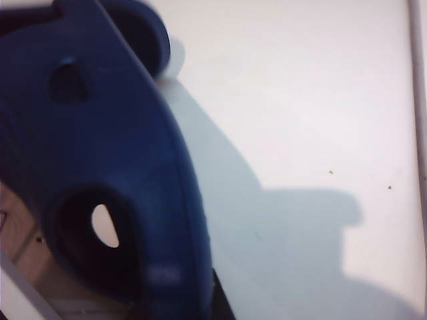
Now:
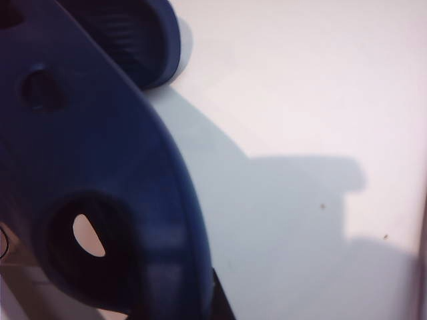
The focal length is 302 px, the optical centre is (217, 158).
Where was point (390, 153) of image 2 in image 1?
[383, 120]
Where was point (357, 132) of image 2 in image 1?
[352, 107]
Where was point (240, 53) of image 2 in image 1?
[241, 58]
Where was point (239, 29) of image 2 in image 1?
[237, 39]
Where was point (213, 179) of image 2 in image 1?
[231, 165]
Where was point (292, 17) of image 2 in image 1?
[282, 24]
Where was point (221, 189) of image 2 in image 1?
[240, 172]
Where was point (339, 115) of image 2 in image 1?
[334, 96]
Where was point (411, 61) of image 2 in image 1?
[388, 44]
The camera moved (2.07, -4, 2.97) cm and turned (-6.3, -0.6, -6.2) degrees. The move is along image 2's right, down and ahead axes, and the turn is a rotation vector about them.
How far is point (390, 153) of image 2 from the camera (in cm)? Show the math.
Match in image 1: (383, 120)
Lens distortion: small
Corrected for the turn = (383, 120) rotated by (6.3, 0.6, 6.2) degrees = (395, 104)
Disparity in y = 104 - 153 = -49 px
Pixels from centre = 104 - 158 = -54 px
Depth = (focal length * move down - pixels from centre * move ahead) / disparity = (302 * (-4) - (-54) * 2.97) / (-49) = (-1208 - (-160.38)) / (-49) = -1047.62 / (-49) = 21.4 cm
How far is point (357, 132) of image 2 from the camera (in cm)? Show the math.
Match in image 1: (352, 107)
Lens distortion: small
Corrected for the turn = (352, 107) rotated by (6.3, 0.6, 6.2) degrees = (366, 87)
Disparity in y = 87 - 132 = -45 px
Pixels from centre = 87 - 158 = -71 px
Depth = (focal length * move down - pixels from centre * move ahead) / disparity = (302 * (-4) - (-71) * 2.97) / (-45) = (-1208 - (-210.87)) / (-45) = -997.13 / (-45) = 22.2 cm
